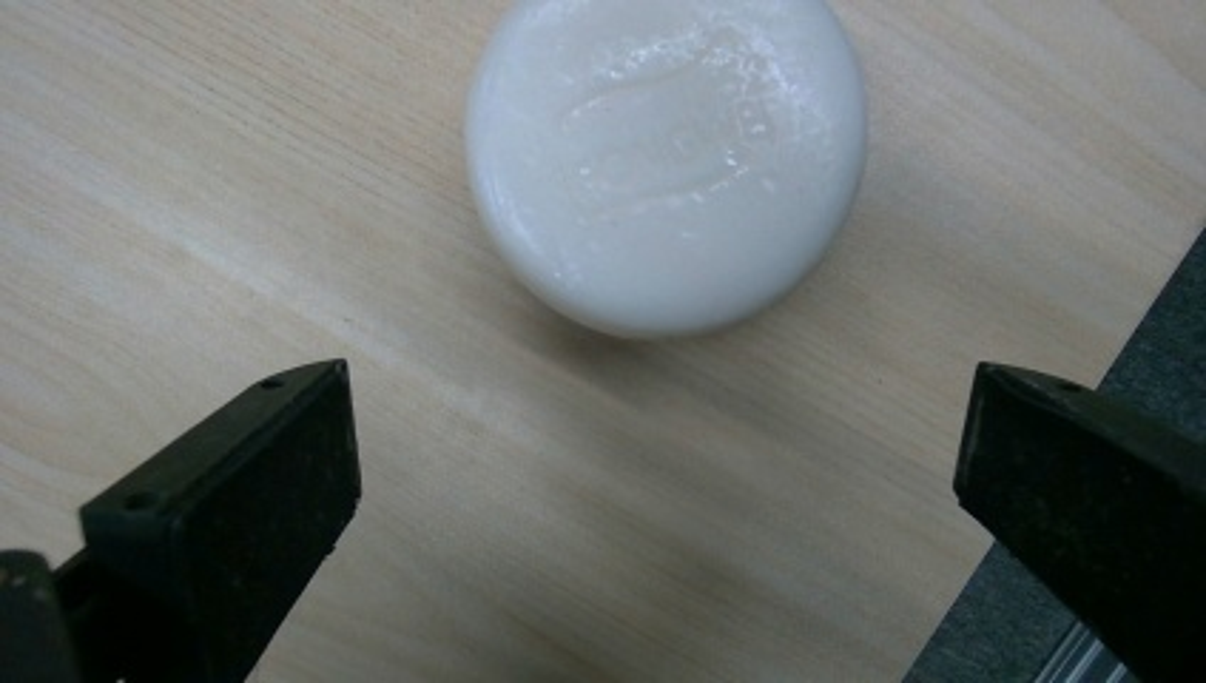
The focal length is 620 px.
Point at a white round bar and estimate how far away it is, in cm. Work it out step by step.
Position in the image: (666, 157)
Endpoints: (467, 169), (860, 169)
Size in the image = 860 - 467 = 393 px
Real size: about 6.2 cm
Distance = focal length * real size / size in the image = 620 * 6.2 / 393 = 9.8 cm
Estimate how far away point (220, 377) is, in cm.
14.6
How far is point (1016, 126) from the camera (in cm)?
12.9
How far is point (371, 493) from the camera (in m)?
0.15
